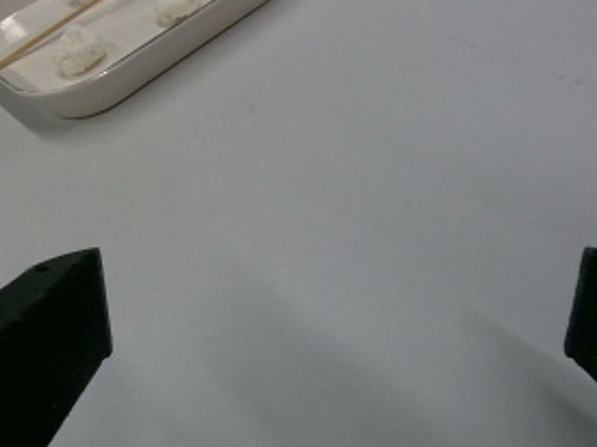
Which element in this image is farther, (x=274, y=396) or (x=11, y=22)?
(x=11, y=22)

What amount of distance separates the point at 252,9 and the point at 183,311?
0.537 ft

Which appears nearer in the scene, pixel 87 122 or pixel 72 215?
pixel 72 215

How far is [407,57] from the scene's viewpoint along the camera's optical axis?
0.622ft

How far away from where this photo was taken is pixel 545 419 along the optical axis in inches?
3.94

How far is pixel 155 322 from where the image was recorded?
13.1cm

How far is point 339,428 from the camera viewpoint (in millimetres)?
106

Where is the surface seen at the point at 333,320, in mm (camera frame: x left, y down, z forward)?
(-9, 25, 123)

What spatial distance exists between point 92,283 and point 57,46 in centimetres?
18.1

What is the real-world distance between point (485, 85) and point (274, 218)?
0.092 m

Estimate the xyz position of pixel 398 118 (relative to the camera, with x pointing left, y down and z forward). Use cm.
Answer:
(-3.5, -3.7, 16.8)

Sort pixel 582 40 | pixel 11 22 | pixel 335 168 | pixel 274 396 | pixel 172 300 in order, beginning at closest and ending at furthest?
pixel 274 396 < pixel 172 300 < pixel 335 168 < pixel 582 40 < pixel 11 22

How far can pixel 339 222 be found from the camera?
0.469 ft

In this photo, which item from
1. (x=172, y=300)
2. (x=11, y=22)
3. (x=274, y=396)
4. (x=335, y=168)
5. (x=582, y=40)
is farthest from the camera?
(x=11, y=22)

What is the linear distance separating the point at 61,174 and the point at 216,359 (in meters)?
0.105

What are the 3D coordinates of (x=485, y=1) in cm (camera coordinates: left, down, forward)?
(-8.1, -9.7, 20.7)

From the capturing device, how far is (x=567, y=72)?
169 mm

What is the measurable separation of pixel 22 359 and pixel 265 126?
12.8 cm

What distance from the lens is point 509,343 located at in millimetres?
112

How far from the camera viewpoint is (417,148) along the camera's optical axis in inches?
6.17

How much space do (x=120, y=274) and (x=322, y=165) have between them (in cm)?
7.3

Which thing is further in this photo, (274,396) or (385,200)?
(385,200)

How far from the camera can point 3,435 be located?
5.8 centimetres
